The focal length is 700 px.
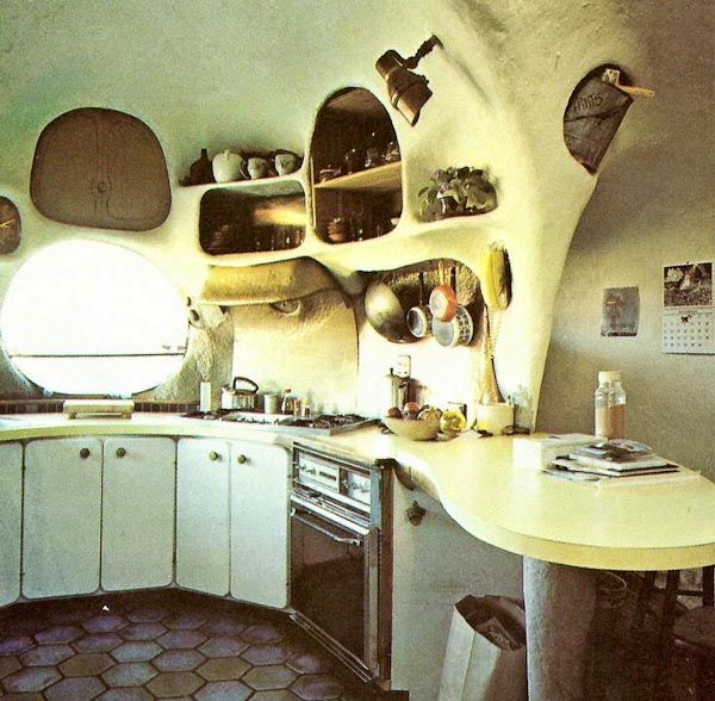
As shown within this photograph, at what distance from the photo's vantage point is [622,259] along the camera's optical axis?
2.69 metres

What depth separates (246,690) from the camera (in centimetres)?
277

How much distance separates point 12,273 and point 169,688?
8.16ft

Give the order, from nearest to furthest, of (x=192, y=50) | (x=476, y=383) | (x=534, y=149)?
(x=534, y=149)
(x=476, y=383)
(x=192, y=50)

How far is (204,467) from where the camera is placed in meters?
3.55

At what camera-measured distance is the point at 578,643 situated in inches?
62.9

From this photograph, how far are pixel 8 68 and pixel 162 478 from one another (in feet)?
7.46

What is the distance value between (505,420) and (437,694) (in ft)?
3.51

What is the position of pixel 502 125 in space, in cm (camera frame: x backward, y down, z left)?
(-254, -82, -53)

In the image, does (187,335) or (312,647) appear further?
(187,335)

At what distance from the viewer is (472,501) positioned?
171cm

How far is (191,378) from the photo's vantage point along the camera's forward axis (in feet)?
14.0

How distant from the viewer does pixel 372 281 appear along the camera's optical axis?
3770 mm

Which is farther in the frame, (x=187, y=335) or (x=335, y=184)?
(x=187, y=335)

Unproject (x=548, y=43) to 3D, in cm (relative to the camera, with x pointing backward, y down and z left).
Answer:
(-229, -101, -63)

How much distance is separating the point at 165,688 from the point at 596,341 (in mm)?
2212

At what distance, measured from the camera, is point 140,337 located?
4363 millimetres

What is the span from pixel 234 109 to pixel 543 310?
2239 millimetres

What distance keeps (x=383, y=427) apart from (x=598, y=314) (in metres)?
1.19

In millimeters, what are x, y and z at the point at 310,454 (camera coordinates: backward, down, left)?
(-3107, 466, 210)

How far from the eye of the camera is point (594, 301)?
2789 millimetres

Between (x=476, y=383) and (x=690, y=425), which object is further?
(x=476, y=383)

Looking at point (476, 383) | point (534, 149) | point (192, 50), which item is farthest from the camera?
point (192, 50)
